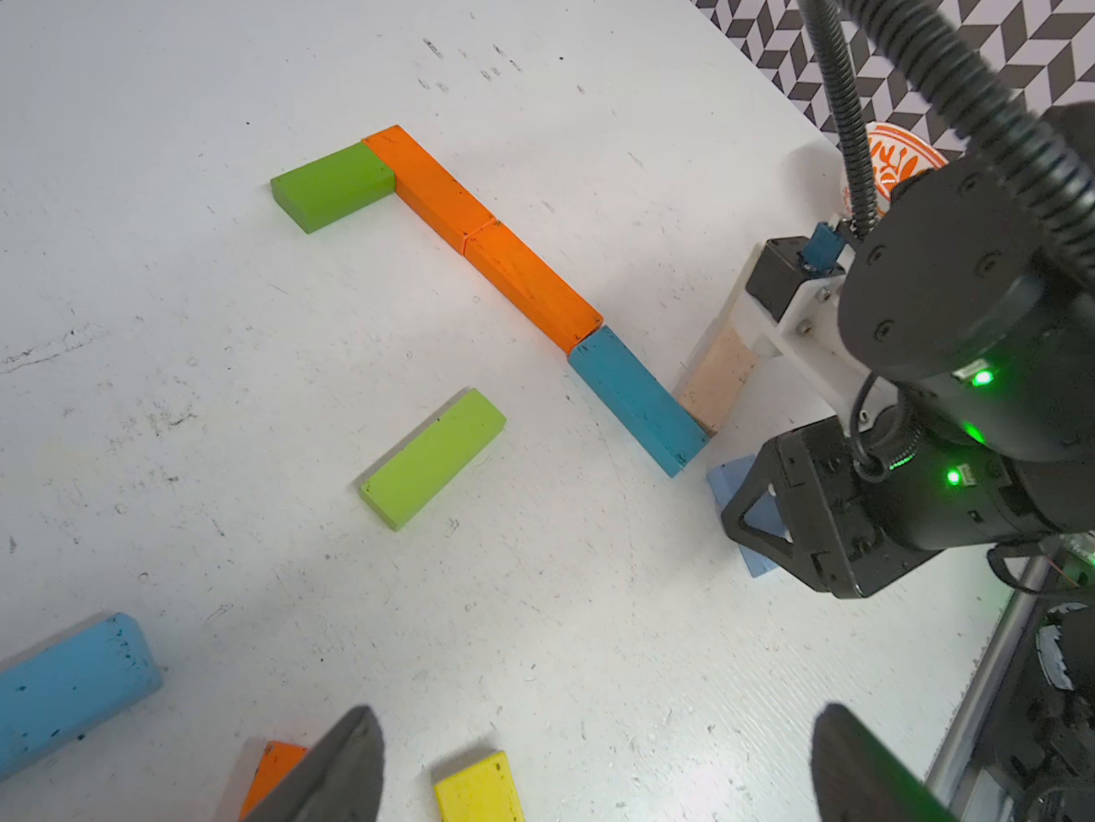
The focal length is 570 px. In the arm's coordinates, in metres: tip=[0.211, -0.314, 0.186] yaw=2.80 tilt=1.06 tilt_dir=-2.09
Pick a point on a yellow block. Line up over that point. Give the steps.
Yellow block: at (481, 809)
Where the gripper would land: (448, 754)
Gap right in the picture ≈ 0.013 m
Gap up in the picture ≈ -0.016 m
Picture right, in the arm's axes = (cos(yaw), sin(yaw)) = (cos(2.80), sin(2.80)) = (-0.942, 0.335)
Picture up, in the arm's axes = (-sin(yaw), cos(yaw)) = (-0.335, -0.942)
Move = gap right × picture right + gap up × picture up = 0.013 × (-0.942, 0.335) + (-0.016) × (-0.335, -0.942) = (-0.007, 0.019) m
New position = tip + move = (0.211, -0.314) + (-0.007, 0.019) = (0.204, -0.295) m
Distance to move = √((-0.007)² + 0.019²) = 0.02025 m
Lined up to begin with (within 0.02 m)? 0.02025 ≥ 0.02, so no
